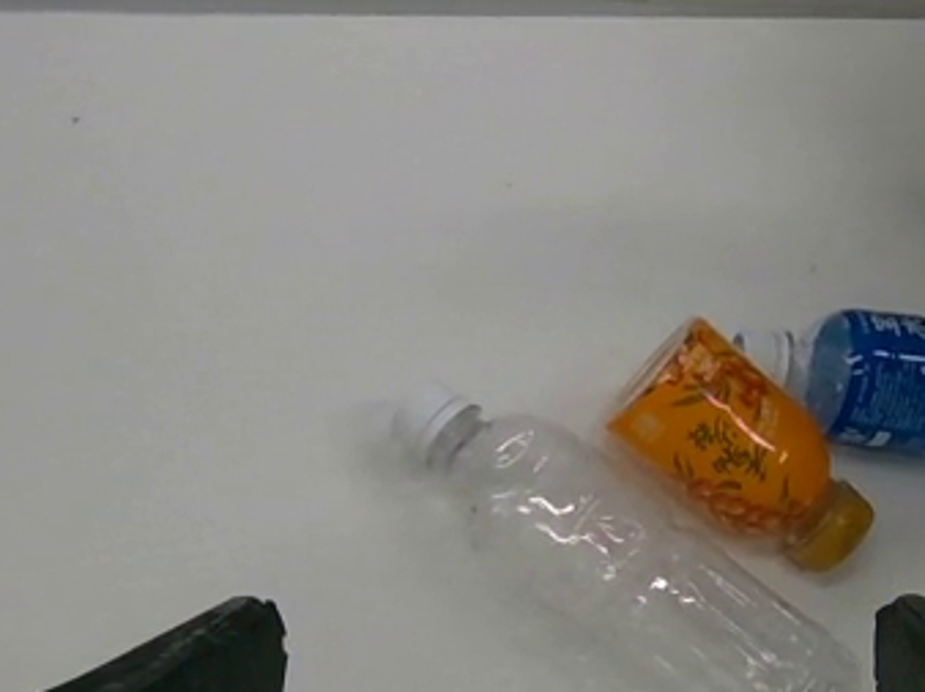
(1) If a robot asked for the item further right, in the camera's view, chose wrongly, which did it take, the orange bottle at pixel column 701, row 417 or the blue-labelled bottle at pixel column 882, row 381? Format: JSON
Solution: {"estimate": "the orange bottle"}
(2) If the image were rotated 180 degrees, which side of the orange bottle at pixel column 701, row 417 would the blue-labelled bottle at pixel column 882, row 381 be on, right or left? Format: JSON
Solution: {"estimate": "left"}
